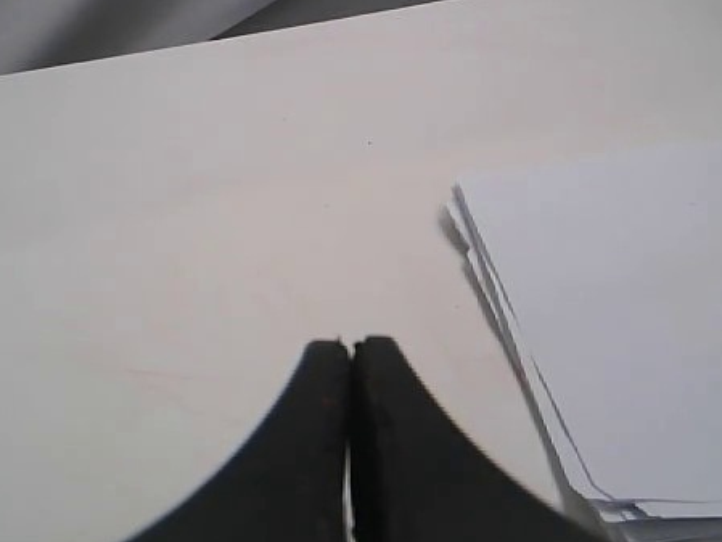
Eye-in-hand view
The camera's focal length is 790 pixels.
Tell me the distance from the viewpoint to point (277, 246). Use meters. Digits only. 0.431
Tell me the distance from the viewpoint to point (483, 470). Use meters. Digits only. 0.082
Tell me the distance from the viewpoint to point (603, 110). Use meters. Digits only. 0.505
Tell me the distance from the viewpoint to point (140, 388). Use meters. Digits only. 0.363
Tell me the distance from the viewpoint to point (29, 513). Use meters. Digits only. 0.319
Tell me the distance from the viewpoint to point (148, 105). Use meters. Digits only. 0.573
